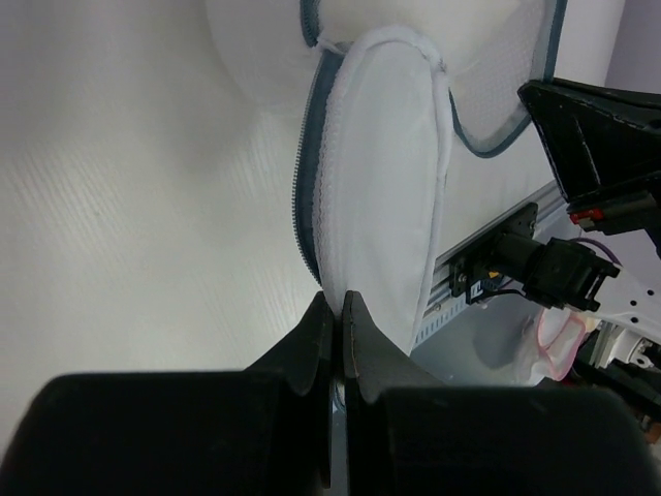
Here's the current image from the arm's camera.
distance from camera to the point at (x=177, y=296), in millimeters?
309
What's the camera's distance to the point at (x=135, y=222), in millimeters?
267
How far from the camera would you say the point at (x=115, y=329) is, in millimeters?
288
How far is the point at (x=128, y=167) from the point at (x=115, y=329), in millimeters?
119
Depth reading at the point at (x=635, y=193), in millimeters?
227
